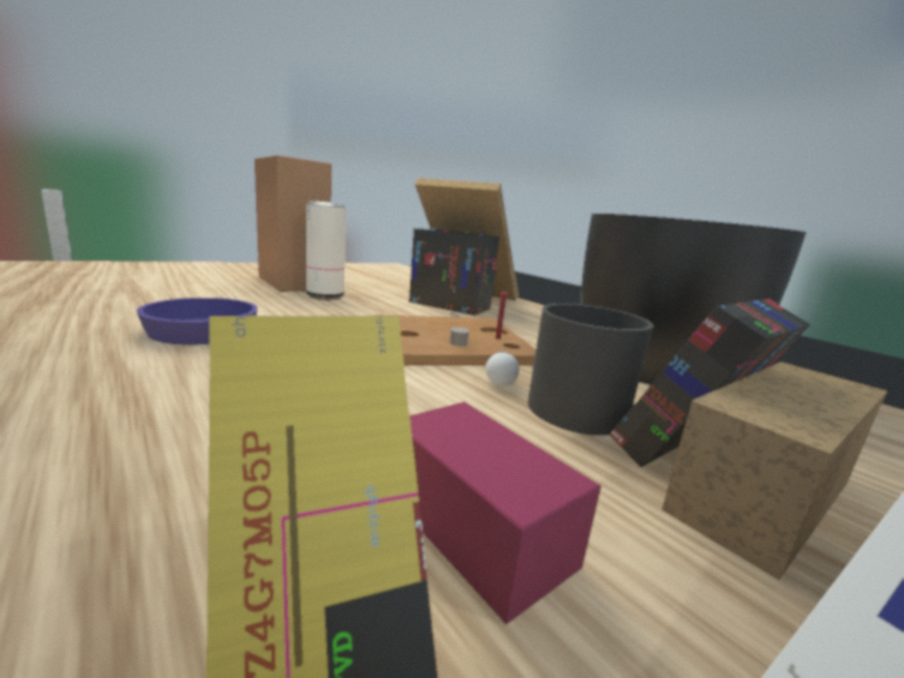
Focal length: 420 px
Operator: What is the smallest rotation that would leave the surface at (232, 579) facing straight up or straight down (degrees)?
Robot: 56
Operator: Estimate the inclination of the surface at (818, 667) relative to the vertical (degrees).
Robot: 62
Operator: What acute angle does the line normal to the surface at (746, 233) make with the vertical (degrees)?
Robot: 90
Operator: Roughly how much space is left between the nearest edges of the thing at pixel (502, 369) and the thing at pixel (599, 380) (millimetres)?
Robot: 15
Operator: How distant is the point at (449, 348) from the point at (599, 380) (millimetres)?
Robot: 166
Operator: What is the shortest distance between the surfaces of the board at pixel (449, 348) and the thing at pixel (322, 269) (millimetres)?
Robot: 123
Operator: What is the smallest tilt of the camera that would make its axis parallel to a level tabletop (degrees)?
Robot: 17
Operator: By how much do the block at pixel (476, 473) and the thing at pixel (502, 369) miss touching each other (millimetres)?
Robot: 119
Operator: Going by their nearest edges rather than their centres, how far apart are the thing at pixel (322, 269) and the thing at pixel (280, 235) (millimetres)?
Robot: 17
